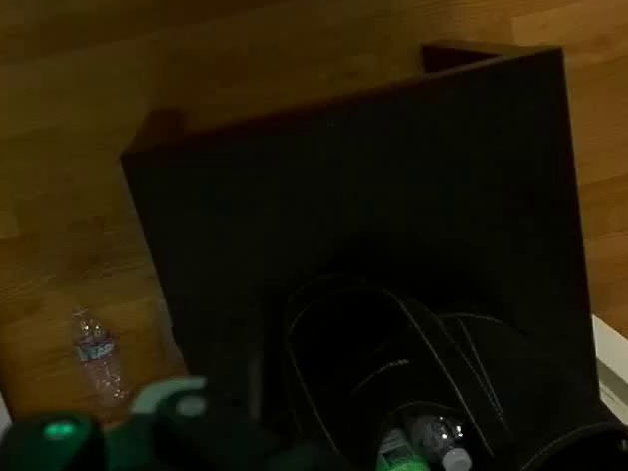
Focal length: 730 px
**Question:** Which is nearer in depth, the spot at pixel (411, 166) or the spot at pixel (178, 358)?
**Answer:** the spot at pixel (411, 166)

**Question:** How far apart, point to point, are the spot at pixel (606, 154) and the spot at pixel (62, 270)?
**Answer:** approx. 3.4 ft

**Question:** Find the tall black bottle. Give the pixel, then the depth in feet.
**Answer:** tall black bottle not visible

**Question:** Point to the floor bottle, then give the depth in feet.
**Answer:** (99, 357), 4.5 ft

